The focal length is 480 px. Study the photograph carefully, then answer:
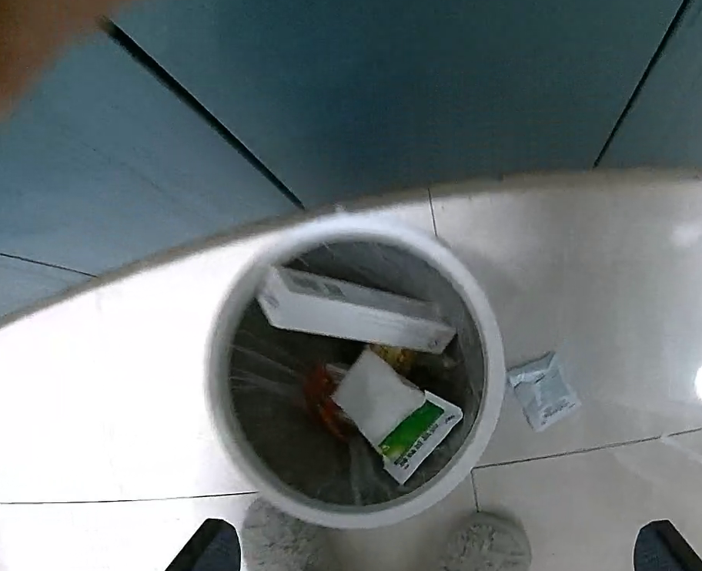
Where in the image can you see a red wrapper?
(321, 398)

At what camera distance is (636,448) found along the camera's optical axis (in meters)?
0.449

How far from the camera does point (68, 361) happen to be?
2.124 feet

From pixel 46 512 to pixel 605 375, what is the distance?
861 mm

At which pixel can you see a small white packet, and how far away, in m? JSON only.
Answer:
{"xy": [544, 390], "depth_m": 0.486}

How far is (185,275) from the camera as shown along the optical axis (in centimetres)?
62.3

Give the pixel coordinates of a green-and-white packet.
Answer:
[417,436]

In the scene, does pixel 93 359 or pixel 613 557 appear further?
pixel 93 359

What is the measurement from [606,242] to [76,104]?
540 millimetres

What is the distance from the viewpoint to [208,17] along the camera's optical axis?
9.03 inches

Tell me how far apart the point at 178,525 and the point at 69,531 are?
23.8cm

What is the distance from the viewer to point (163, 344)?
2.017 ft

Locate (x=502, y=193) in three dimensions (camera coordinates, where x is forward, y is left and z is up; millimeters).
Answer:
(543, -173, 114)

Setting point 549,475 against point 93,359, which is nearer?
point 549,475

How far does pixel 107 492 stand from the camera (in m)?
0.600

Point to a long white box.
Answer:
(356, 317)

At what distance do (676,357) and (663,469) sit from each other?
0.443 ft

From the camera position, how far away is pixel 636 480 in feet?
1.445

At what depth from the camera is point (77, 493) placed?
0.610 meters

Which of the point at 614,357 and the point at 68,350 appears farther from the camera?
the point at 68,350

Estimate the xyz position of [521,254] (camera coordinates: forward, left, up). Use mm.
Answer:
(525, -192, 40)
